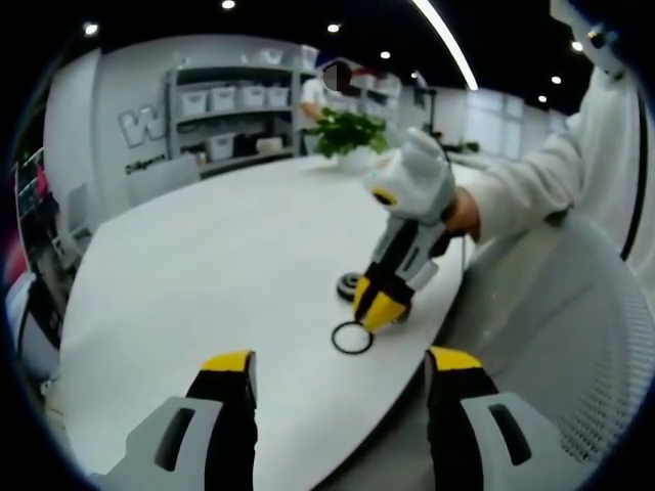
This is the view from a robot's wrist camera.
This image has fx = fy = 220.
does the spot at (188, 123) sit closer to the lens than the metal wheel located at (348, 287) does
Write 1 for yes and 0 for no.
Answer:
0
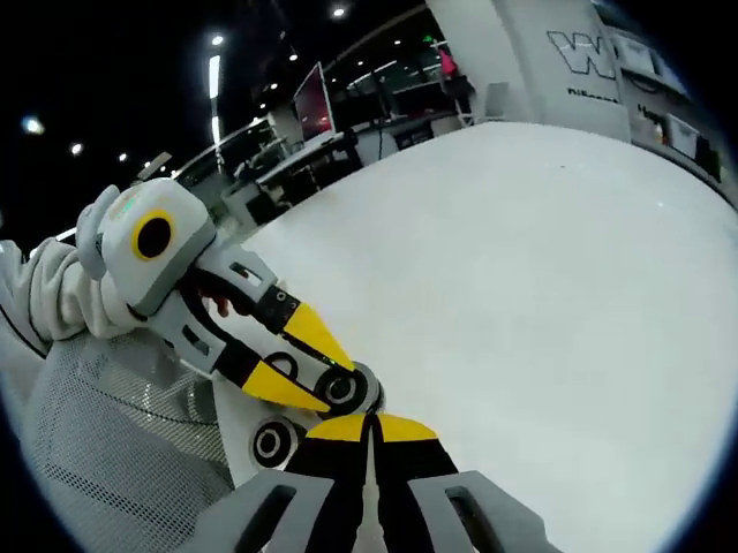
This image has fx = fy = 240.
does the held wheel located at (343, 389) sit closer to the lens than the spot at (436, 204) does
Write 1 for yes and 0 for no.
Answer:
1
